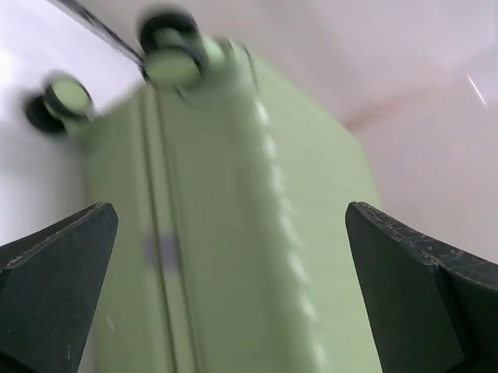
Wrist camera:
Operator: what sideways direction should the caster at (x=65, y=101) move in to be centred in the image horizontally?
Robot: Right.
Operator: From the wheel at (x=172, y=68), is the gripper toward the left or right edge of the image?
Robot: Right.
